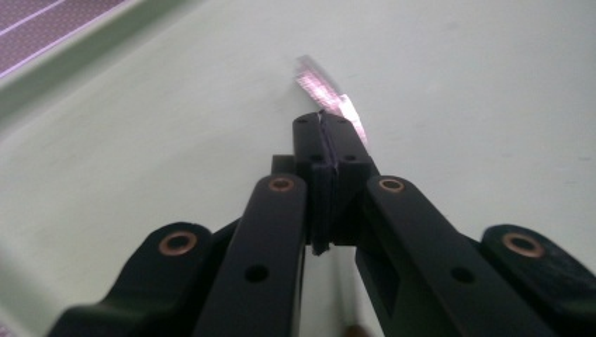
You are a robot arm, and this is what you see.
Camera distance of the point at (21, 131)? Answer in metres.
0.100
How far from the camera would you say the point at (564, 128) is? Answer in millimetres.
163
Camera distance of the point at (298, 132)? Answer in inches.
3.9
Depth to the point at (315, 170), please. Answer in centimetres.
8.2
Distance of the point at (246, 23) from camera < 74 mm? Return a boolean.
False
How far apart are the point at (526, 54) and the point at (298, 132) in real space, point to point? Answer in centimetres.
14.9
